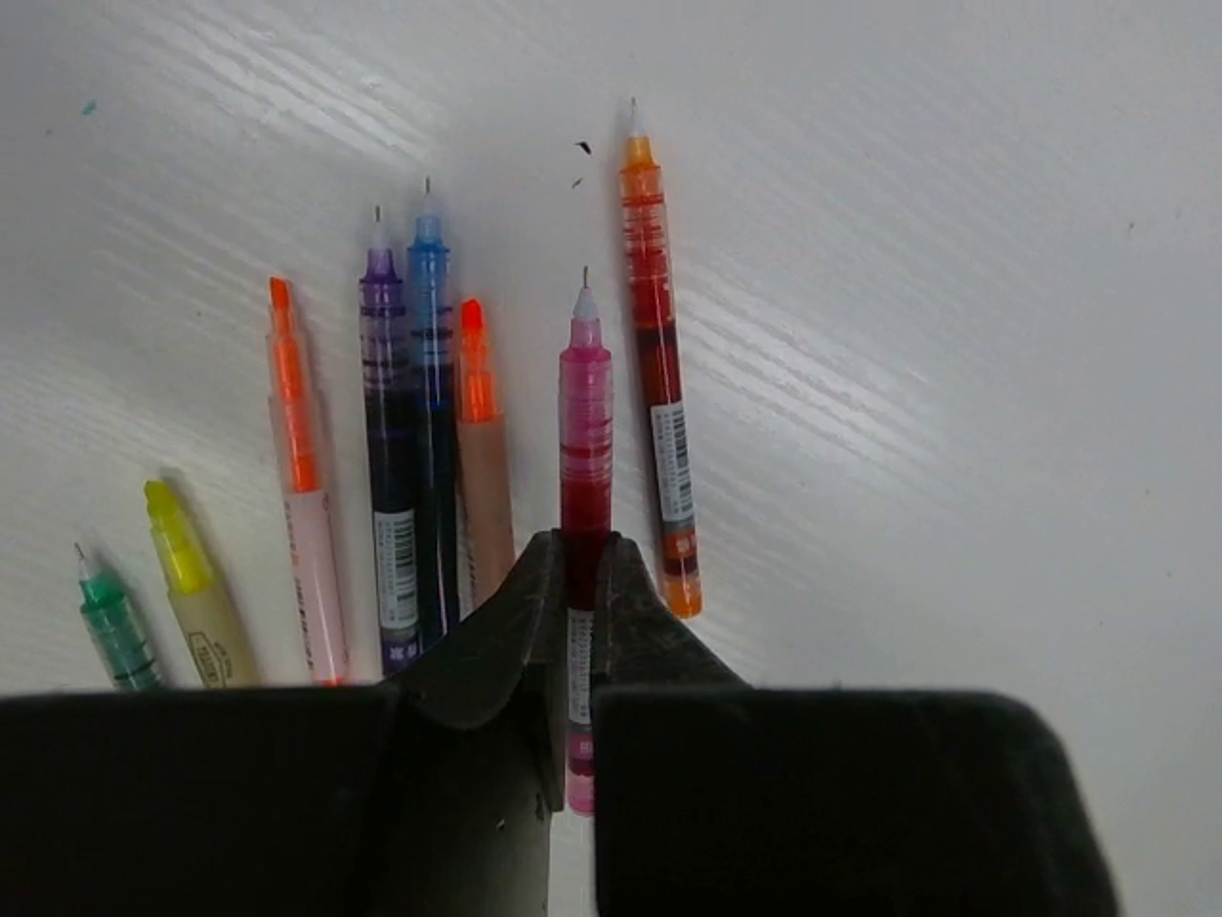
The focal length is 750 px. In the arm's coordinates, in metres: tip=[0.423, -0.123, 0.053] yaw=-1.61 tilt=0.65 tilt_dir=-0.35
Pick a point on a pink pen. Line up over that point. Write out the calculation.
Pink pen: pixel (583, 421)
Spot straight below the gripper: (587, 550)
Gap right in the picture ≈ 0.000 m
Gap up in the picture ≈ 0.026 m
Picture right, in the arm's axes = (cos(yaw), sin(yaw)) = (cos(-1.61), sin(-1.61)) = (-0.039, -0.999)
Picture up, in the arm's axes = (-sin(yaw), cos(yaw)) = (0.999, -0.039)
Move = gap right · picture right + gap up · picture up = 0.000 · (-0.039, -0.999) + 0.026 · (0.999, -0.039) = (0.026, -0.001) m
New position = tip + move = (0.423, -0.123) + (0.026, -0.001) = (0.449, -0.124) m
Length of the move = √(0.026² + (-0.001)²) = 0.026 m
Lined up before the move (within 0.02 m)? 0.026 ≥ 0.02, so no
